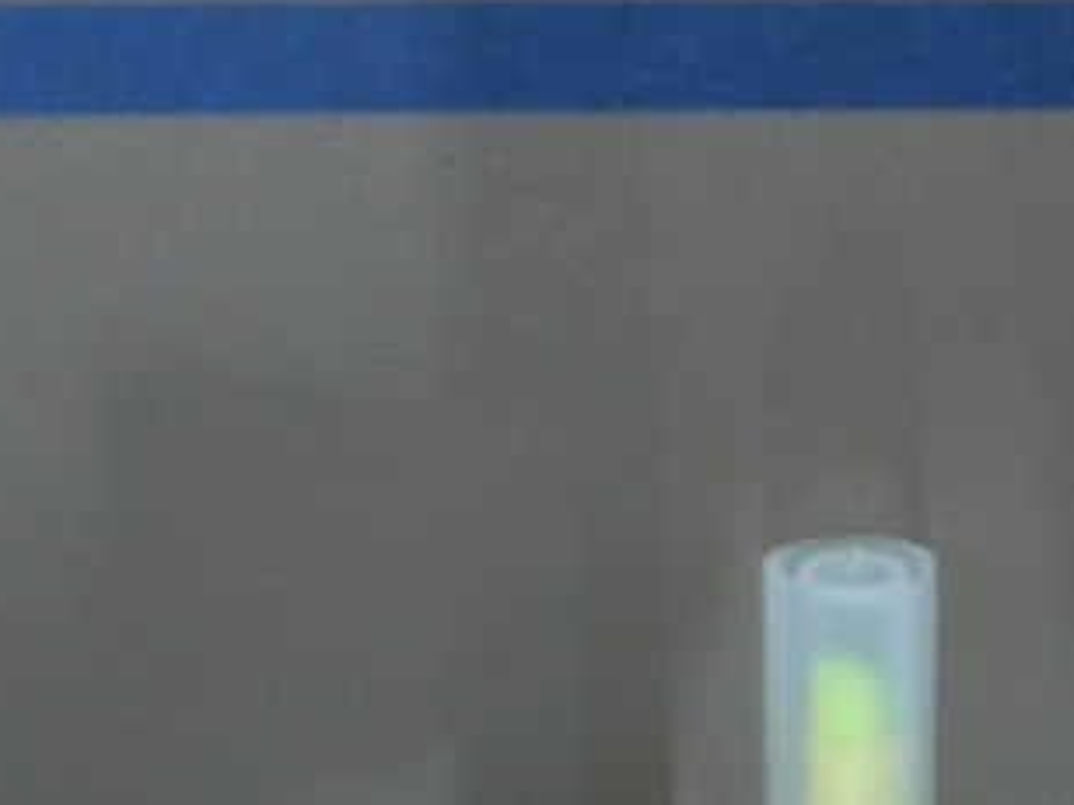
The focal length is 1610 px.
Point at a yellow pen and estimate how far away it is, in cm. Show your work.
Position in the image: (844, 603)
Edge pixels: (767, 789), (932, 789)
Size in pixels = 932 - 767 = 165 px
Physical size ~ 1.5 cm
Distance = focal length * physical size / size in pixels = 1610 * 1.5 / 165 = 14.6 cm
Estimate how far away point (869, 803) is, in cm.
14.5
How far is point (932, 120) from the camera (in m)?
0.15
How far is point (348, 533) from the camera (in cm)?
14.9
